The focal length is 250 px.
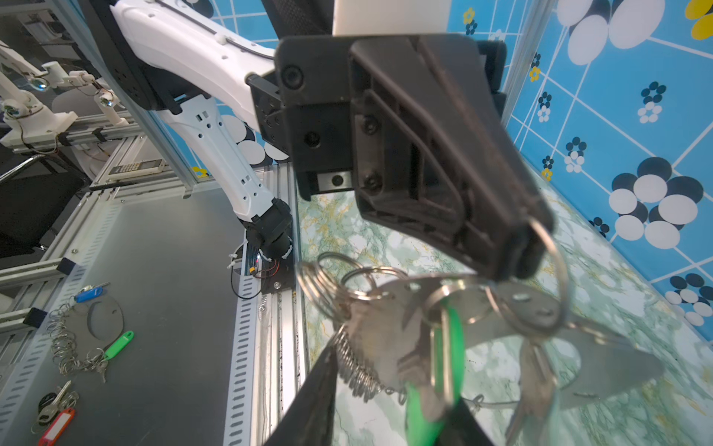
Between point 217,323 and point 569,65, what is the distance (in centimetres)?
98.8

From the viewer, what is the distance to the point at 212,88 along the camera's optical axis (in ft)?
0.842

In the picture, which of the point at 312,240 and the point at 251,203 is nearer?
the point at 251,203

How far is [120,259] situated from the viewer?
560 mm

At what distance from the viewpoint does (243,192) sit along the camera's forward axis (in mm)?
428

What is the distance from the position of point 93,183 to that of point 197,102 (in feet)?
2.160

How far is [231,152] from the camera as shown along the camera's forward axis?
395 millimetres

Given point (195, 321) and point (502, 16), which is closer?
point (195, 321)

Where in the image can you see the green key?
(452, 344)

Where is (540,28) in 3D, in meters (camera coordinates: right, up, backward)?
(0.448, 0.482, -0.684)

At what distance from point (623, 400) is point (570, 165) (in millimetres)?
511

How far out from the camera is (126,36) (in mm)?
260

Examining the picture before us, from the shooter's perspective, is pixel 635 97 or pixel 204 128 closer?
pixel 204 128

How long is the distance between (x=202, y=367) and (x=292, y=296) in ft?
0.592

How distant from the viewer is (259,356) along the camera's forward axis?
1.437 ft

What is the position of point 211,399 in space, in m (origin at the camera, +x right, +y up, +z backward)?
(-0.271, -0.282, -0.409)

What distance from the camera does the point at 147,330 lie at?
18.65 inches

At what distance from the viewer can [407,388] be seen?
7.4cm
